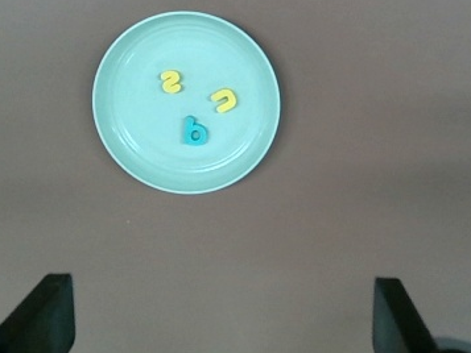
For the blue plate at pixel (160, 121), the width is 20 cm.
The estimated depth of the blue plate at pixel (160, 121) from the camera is 56 cm.
